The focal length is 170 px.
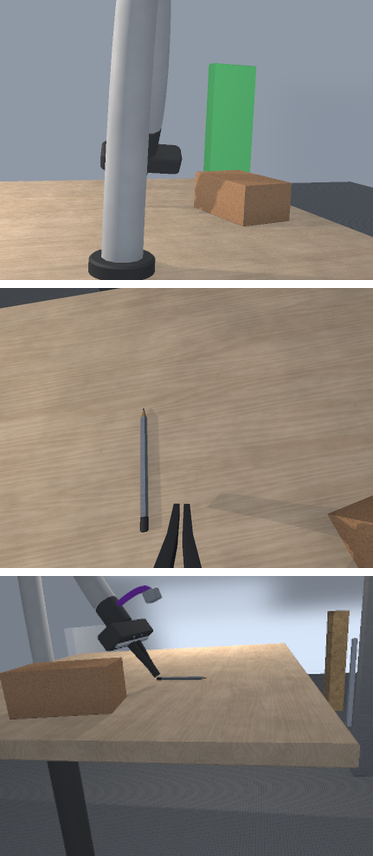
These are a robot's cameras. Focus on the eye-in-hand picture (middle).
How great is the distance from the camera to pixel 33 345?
24.2 cm

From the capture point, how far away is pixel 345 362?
206mm

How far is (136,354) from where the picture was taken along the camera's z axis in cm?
22.7

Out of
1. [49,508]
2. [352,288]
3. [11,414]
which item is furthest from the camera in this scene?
[352,288]

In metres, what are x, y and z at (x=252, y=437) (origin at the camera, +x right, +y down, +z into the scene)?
(0.070, 0.010, 0.181)

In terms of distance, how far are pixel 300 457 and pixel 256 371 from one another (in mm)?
110

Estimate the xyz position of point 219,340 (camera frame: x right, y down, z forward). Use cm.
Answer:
(4.4, -11.7, 22.8)

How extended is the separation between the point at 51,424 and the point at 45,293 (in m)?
2.22

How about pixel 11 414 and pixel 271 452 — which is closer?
pixel 271 452

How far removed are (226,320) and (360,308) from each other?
18.5cm

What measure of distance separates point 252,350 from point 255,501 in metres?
0.18

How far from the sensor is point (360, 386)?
0.20 meters

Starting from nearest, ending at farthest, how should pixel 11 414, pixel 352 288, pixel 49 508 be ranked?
pixel 49 508, pixel 11 414, pixel 352 288

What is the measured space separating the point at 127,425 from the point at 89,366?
104 mm

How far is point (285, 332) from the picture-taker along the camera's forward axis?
227 mm

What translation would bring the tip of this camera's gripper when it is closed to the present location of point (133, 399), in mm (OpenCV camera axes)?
(-60, -104, 59)

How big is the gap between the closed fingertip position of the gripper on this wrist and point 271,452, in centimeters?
10.6

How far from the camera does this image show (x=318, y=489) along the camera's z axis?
0.529ft

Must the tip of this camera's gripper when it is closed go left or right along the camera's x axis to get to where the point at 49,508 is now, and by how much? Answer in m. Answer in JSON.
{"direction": "left", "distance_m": 0.131}

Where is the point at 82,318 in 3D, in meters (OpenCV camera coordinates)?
(-0.156, -0.165, 0.255)

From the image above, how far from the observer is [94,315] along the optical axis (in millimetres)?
256

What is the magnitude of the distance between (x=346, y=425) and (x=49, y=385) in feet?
1.15

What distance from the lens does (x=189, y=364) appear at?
8.55 inches

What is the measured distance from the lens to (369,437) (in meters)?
0.17
